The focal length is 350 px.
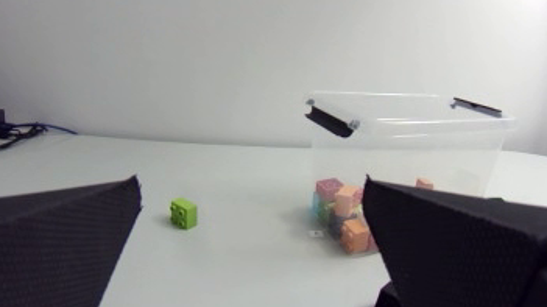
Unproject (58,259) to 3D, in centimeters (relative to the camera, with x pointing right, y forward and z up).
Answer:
(-4.6, 6.5, -2.5)

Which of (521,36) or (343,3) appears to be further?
(521,36)

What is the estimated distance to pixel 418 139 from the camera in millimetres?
366

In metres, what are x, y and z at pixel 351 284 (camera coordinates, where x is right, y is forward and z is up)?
(0.087, 0.371, -0.148)

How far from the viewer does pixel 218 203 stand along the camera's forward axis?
0.53 metres

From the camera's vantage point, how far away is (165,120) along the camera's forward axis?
30.84 inches

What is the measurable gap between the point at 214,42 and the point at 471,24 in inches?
27.00

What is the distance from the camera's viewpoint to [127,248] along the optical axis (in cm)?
38.8

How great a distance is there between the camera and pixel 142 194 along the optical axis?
20.81 inches

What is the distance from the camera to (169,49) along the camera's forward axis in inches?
28.71

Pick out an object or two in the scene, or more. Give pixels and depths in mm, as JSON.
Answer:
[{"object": "container", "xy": [413, 139], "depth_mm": 364}]

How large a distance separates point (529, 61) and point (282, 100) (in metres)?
0.81

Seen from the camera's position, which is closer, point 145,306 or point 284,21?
point 145,306

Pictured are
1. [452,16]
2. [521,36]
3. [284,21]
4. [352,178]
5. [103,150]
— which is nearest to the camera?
[352,178]

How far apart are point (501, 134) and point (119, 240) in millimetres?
490

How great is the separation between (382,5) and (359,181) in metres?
0.55

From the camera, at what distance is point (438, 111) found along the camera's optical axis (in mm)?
572

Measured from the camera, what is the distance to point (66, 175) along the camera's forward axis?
0.54 meters
